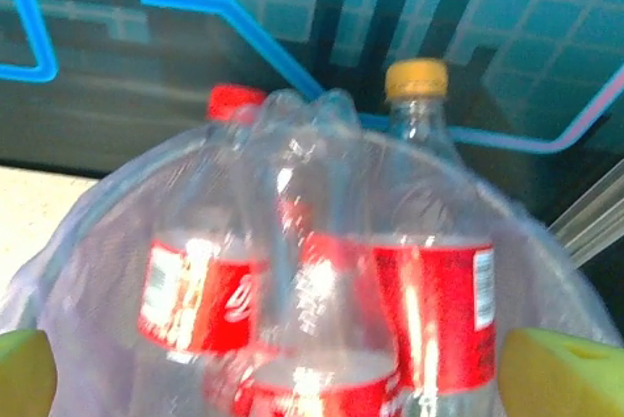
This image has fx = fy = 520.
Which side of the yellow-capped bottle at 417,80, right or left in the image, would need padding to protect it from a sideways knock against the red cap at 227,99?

left

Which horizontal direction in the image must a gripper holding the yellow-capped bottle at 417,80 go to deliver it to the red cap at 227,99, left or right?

left

